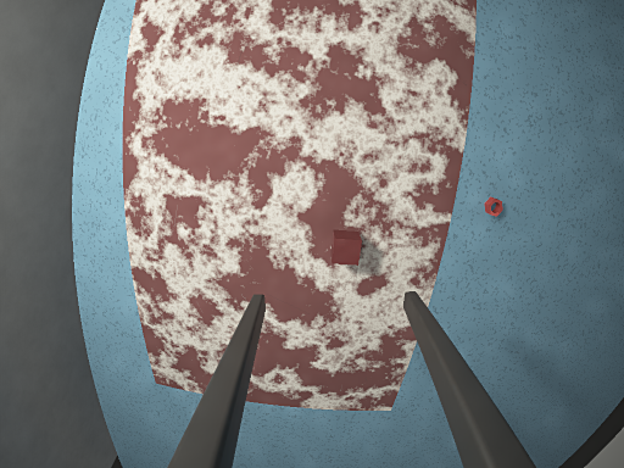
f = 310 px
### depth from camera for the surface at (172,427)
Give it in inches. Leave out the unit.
15.6

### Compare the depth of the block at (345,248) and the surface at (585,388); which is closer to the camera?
block at (345,248)

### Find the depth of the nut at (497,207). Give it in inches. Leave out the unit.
10.6

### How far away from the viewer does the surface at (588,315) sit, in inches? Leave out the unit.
12.6

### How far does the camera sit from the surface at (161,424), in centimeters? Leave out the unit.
39.7

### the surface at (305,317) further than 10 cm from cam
Yes.

